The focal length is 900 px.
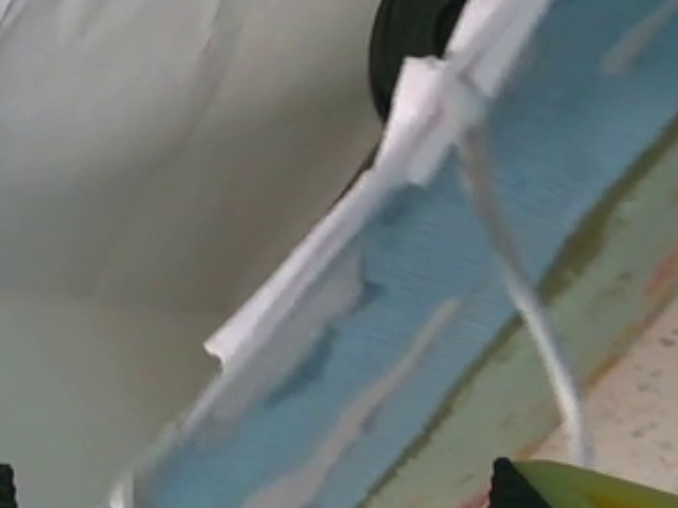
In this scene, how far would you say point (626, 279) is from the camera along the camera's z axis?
10.31 inches

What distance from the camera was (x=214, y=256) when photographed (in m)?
0.339

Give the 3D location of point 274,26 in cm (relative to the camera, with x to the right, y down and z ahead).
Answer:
(-2.1, -7.4, 28.6)

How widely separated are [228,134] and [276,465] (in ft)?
0.455

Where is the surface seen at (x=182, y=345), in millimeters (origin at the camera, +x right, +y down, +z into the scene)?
(-58, 33, 330)

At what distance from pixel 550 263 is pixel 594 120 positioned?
0.041 m

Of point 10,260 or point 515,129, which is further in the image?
point 10,260

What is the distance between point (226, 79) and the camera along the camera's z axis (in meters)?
0.287

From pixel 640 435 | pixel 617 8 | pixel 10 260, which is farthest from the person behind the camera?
pixel 640 435

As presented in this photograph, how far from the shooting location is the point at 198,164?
30.3 centimetres

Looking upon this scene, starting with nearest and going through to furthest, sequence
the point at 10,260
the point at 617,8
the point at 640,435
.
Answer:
the point at 617,8, the point at 10,260, the point at 640,435

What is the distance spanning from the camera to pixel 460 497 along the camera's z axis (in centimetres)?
32.3

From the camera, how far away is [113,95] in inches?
10.23

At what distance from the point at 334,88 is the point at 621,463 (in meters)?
0.171

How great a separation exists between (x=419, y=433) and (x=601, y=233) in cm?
7.0

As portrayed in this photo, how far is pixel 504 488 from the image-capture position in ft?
0.307

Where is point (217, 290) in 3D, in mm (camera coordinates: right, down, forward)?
(-48, 14, 352)

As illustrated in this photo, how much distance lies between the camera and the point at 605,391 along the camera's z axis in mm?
352

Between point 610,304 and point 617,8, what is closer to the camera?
point 617,8

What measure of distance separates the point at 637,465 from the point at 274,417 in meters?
0.206

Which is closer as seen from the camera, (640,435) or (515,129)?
(515,129)

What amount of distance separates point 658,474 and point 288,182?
0.550ft

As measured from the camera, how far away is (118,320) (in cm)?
30.6
